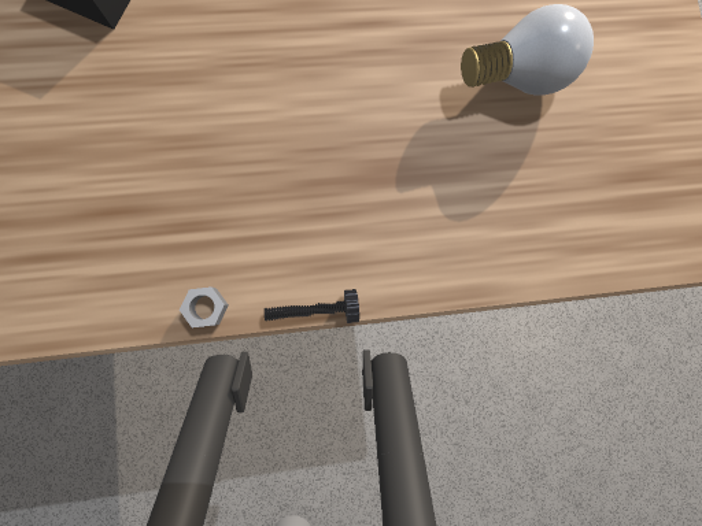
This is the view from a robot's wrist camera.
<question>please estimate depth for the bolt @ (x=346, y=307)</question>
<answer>17.3 centimeters</answer>
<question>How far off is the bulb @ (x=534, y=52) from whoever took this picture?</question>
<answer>17.3 centimeters</answer>
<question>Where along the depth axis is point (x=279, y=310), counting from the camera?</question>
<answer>17.2 centimeters</answer>
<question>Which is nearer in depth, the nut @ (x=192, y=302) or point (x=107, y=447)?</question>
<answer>the nut @ (x=192, y=302)</answer>
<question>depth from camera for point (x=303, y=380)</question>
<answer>89.3 centimeters</answer>
